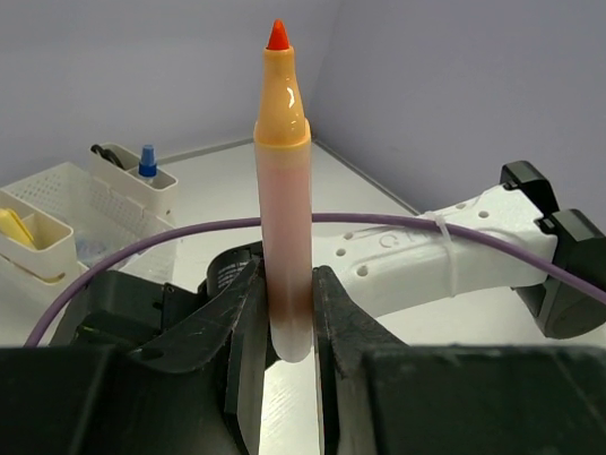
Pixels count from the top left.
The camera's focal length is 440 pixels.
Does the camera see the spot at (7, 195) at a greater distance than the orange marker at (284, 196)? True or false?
True
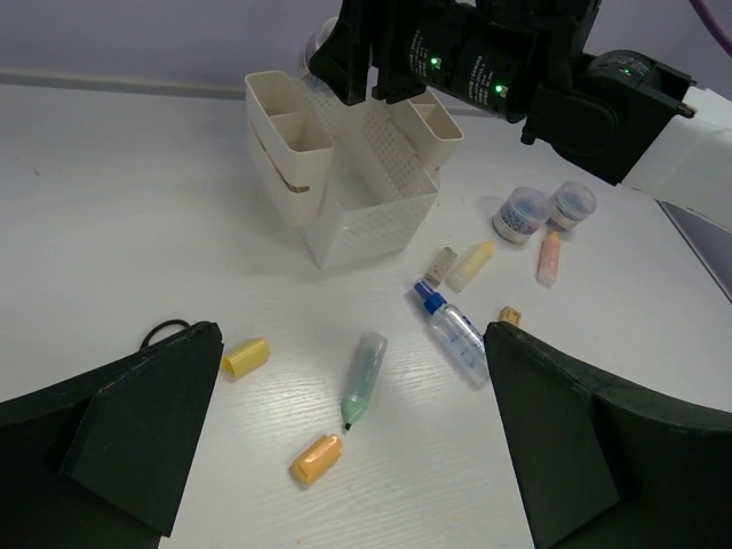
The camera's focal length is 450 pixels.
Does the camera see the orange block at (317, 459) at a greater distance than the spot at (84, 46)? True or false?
False
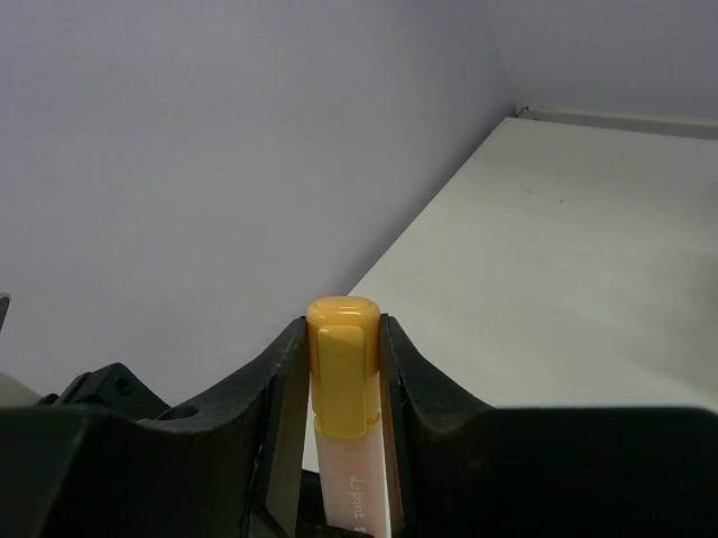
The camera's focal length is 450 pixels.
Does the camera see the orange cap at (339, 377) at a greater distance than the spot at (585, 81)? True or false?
False
